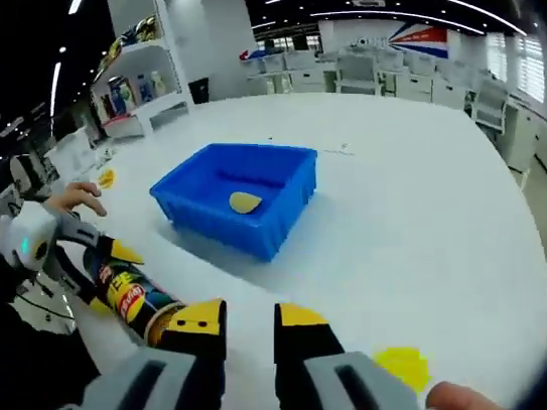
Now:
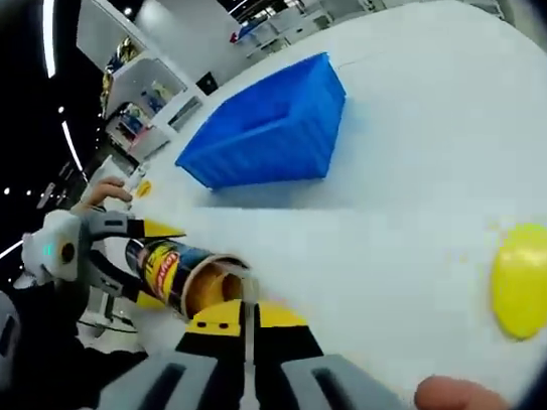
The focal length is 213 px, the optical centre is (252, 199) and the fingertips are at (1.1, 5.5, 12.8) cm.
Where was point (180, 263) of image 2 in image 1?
[146, 299]
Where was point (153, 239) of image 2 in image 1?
[118, 260]
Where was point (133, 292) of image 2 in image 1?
[88, 296]
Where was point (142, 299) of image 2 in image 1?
[95, 304]
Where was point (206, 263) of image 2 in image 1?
[168, 308]
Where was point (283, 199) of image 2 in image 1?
[234, 266]
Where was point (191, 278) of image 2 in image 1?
[156, 317]
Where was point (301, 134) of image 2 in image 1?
[265, 233]
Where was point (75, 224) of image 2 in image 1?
[52, 225]
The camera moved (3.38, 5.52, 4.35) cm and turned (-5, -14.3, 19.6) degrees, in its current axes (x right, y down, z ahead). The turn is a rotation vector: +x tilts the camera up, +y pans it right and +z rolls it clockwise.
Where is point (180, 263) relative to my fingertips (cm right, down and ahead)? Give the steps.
Same point in image 1: (146, 299)
Lens distortion: too large to triangulate
Depth by eye ≈ 14.8 cm
Right of the camera ≈ -5.4 cm
Down from the camera ≈ 4.8 cm
Offset = (right, down, depth) − fingertips = (-5.4, 4.8, 14.8) − (1.1, 5.5, 12.8) = (-6.5, -0.7, 2.0) cm
Would the fingertips close on that exact spot? no
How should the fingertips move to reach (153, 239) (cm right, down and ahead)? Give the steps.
Same point in image 1: (118, 260)
Lens distortion: too large to triangulate
Depth by eye ≈ 22.6 cm
Right of the camera ≈ -11.5 cm
Down from the camera ≈ 4.7 cm
Offset = (right, down, depth) − fingertips = (-11.5, 4.7, 22.6) − (1.1, 5.5, 12.8) = (-12.6, -0.8, 9.8) cm
Would the fingertips close on that exact spot? no
